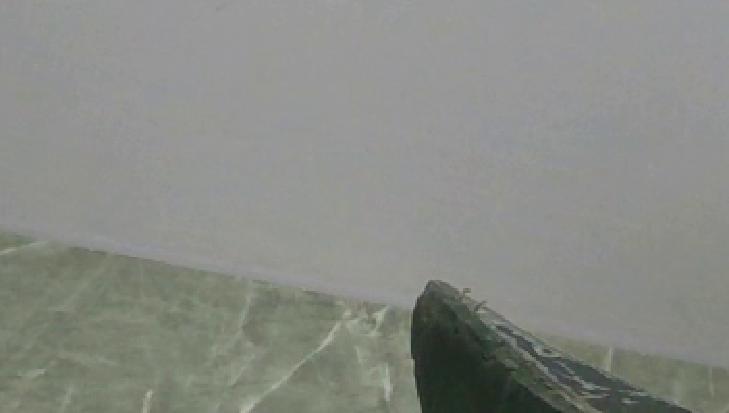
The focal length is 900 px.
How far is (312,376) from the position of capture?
2.058 ft

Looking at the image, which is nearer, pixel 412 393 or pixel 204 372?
pixel 204 372

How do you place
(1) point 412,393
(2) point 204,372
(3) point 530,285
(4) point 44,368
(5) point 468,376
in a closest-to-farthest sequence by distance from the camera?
1. (5) point 468,376
2. (4) point 44,368
3. (2) point 204,372
4. (1) point 412,393
5. (3) point 530,285

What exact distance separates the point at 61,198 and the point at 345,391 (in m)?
0.25

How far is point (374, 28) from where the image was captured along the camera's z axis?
0.56 m

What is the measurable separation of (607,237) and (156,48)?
0.34m

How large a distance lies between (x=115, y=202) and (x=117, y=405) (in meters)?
0.15

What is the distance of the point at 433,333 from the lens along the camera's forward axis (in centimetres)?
14.3

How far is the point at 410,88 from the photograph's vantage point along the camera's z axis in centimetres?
59.1

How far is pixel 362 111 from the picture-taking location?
60.1 centimetres

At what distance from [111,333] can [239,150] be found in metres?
0.15

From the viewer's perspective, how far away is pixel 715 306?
0.72m

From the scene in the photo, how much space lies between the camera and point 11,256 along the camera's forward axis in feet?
2.04

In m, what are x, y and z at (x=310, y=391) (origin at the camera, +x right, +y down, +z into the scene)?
(-0.039, 0.126, 0.617)

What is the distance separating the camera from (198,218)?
64.8 centimetres

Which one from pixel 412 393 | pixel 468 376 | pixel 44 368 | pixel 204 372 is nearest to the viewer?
pixel 468 376

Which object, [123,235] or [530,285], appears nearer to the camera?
[123,235]

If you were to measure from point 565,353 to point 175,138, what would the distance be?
341mm

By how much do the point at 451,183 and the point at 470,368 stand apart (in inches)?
20.38

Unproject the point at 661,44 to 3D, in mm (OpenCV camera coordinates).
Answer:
(175, -98, 581)

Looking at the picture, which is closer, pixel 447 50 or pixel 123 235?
pixel 447 50

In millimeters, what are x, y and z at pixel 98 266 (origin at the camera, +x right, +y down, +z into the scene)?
(-196, 45, 641)

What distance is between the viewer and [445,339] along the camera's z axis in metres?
0.14
